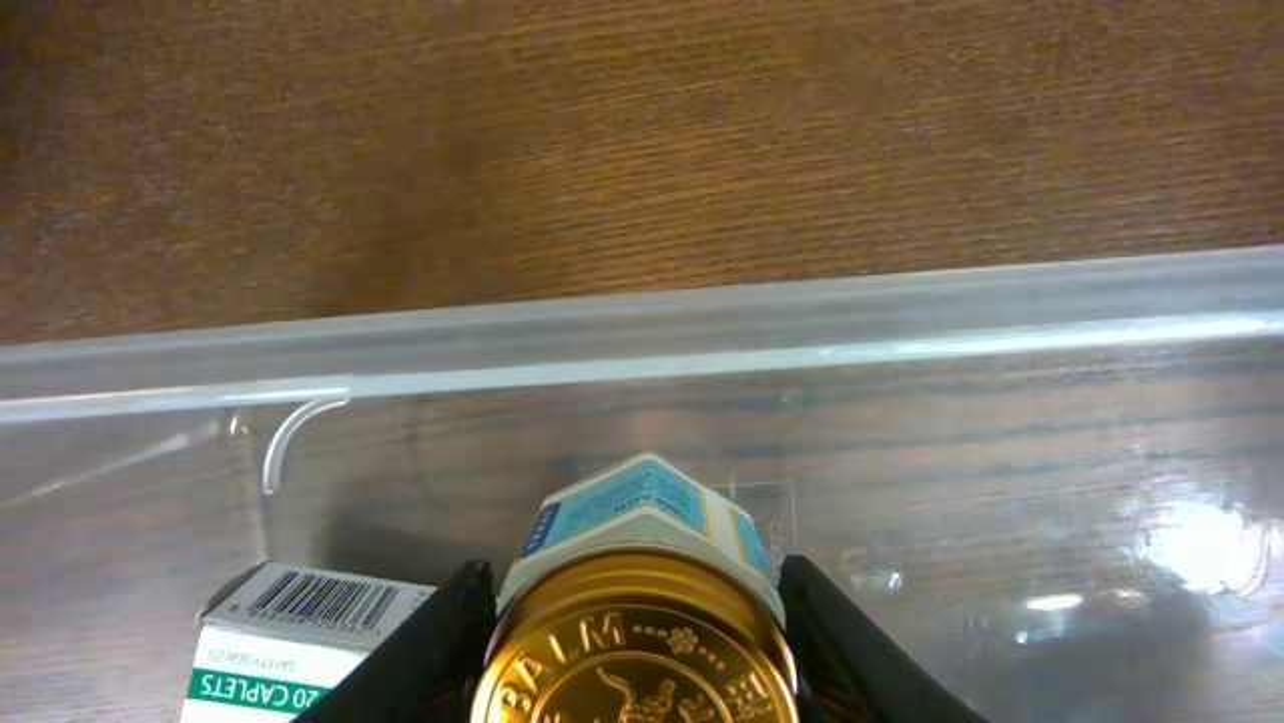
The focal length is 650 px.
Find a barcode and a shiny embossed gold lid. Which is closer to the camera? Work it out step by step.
Barcode: at (317, 601), depth ≈ 13.4 cm
Shiny embossed gold lid: at (638, 641), depth ≈ 7.1 cm
Comparison: 7.1 < 13.4
Closer to the camera: shiny embossed gold lid
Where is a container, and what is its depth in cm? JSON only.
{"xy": [988, 432], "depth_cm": 14.6}
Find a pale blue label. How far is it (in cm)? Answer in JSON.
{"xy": [649, 485], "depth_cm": 10.7}
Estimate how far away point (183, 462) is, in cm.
15.5
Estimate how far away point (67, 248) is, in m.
0.151
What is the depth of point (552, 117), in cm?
14.3
